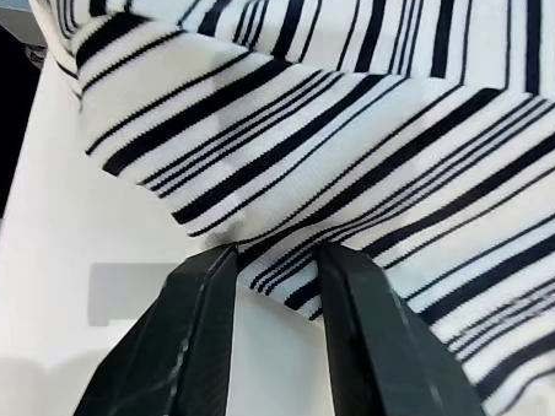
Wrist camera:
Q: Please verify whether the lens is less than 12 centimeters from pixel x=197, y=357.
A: Yes.
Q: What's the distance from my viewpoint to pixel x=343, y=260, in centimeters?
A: Pixel x=343, y=260 sits about 7.5 centimeters away.
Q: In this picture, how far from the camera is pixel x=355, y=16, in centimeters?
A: The depth is 9.4 centimeters.
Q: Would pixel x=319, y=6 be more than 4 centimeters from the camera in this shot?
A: Yes.
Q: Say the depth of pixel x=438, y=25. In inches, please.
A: Roughly 3.6 inches from the viewpoint.
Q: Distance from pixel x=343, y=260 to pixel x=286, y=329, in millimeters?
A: roughly 32 millimeters
